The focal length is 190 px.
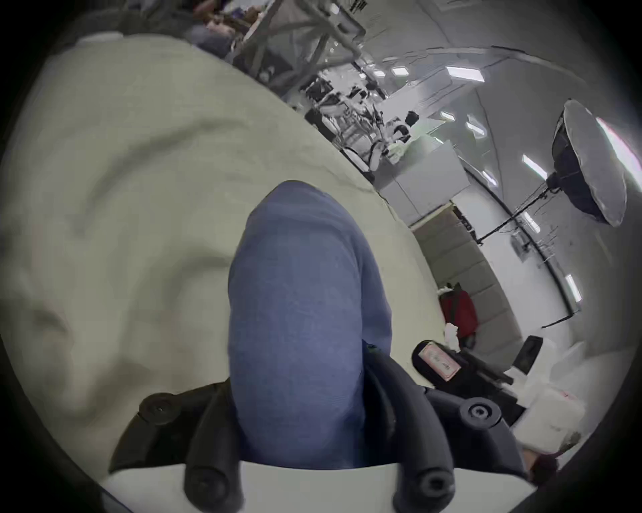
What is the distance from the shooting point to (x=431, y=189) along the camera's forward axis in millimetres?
2872

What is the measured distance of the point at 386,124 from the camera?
228.8cm

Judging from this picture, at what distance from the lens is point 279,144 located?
35.5 cm

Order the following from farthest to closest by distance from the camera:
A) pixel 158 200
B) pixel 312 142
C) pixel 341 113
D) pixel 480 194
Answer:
pixel 480 194 > pixel 341 113 > pixel 312 142 > pixel 158 200

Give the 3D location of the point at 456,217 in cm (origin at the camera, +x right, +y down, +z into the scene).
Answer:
(90.7, -26.3, 105.4)

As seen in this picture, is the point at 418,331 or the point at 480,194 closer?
the point at 418,331

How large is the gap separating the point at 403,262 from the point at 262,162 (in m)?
0.534

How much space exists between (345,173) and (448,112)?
7448 millimetres

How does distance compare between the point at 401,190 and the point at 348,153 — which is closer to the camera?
the point at 348,153

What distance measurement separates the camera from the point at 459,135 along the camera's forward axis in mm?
4946

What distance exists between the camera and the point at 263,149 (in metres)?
0.296

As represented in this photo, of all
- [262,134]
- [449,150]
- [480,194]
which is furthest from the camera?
[480,194]

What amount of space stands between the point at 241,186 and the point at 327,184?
267 mm

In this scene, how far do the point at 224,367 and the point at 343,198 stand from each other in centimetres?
45.2

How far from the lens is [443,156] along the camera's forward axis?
2.421m

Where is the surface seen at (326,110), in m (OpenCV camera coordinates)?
(0.090, -2.655, 2.782)

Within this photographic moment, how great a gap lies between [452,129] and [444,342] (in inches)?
311.48

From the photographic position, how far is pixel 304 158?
418mm

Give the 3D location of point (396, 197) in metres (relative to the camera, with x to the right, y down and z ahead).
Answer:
(1.315, -1.055, 3.082)

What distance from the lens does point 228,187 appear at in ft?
0.626

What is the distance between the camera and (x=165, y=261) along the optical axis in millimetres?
107

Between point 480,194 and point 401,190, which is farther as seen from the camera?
point 480,194

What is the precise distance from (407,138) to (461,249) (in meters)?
2.283
